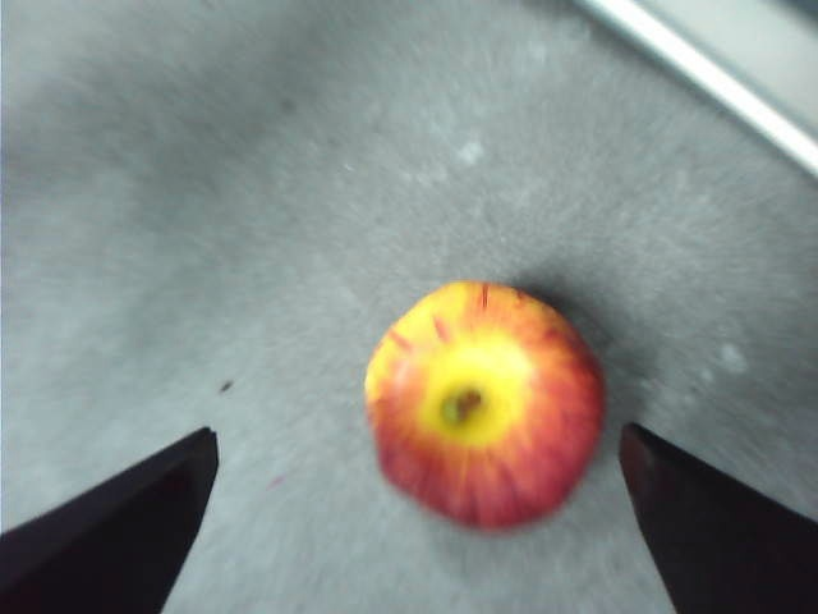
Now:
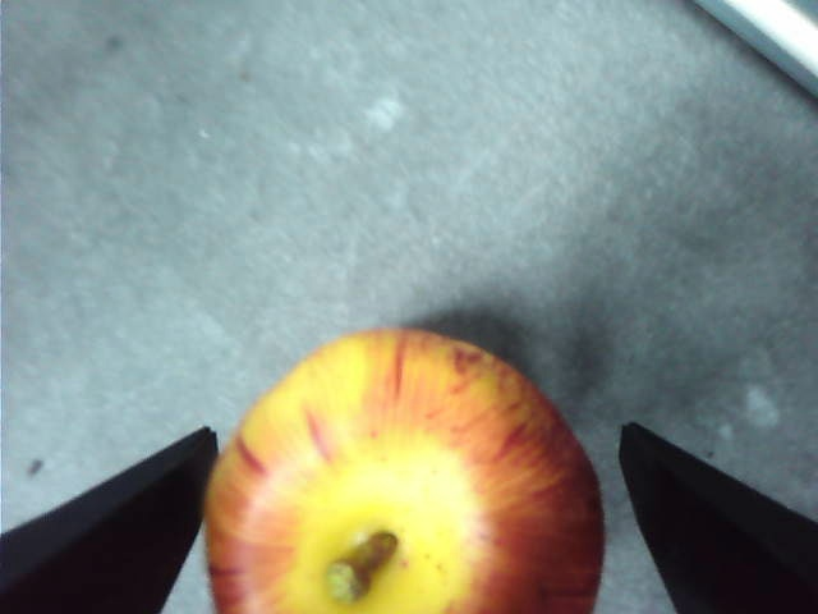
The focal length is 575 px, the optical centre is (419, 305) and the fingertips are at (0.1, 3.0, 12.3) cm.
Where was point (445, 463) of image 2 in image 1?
[510, 344]
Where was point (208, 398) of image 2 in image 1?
[344, 343]
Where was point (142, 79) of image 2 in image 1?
[306, 129]
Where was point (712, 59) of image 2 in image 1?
[699, 118]
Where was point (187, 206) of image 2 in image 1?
[334, 214]
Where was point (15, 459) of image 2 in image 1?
[213, 380]
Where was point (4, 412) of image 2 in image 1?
[206, 349]
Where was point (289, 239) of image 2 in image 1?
[402, 237]
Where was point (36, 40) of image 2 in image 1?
[235, 102]
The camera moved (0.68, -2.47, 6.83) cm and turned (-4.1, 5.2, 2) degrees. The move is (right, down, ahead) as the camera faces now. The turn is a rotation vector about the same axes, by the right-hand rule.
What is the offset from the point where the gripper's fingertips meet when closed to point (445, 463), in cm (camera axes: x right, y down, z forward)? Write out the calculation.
Match in image 1: (510, 344)
Lens distortion: small
Corrected for the turn = (510, 344) rotated by (4.1, -5.2, -2) degrees = (458, 300)
Shift in y = 300 - 463 = -163 px
Pixels from centre = 300 - 305 = -5 px
Depth = (focal length · move down - pixels from centre · move ahead) / shift = (575 · (-2.47) - (-5) · 6.83) / (-163) = (-1420.25 - (-34.15)) / (-163) = -1386.1 / (-163) = 8.5 cm
Right of the camera = (x - centre x) · depth / focal length = (445 - 419) · 8.5 / 575 = 0.4 cm
Down from the camera = (y - centre y) · depth / focal length = (463 - 305) · 8.5 / 575 = 2.3 cm
From the fingertips = (right, down, depth) - fingertips = (0.4, 2.3, 8.5) - (0.1, 3.0, 12.3) = (0.3, -0.7, -3.8) cm
Between the fingers? no
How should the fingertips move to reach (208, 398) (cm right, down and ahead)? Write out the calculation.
Match in image 1: (344, 343)
Lens distortion: small
Corrected for the turn = (344, 343) rotated by (4.1, -5.2, -2) degrees = (291, 306)
Shift in y = 306 - 398 = -92 px
Pixels from centre = 306 - 305 = 1 px
Depth = (focal length · move down - pixels from centre · move ahead) / shift = (575 · (-2.47) - 1 · 6.83) / (-92) = (-1420.25 - 6.83) / (-92) = -1427.08 / (-92) = 15.5 cm
Right of the camera = (x - centre x) · depth / focal length = (208 - 419) · 15.5 / 575 = -5.7 cm
Down from the camera = (y - centre y) · depth / focal length = (398 - 305) · 15.5 / 575 = 2.5 cm
From the fingertips = (right, down, depth) - fingertips = (-5.7, 2.5, 15.5) - (0.1, 3.0, 12.3) = (-5.8, -0.5, 3.2) cm
Between the fingers? no
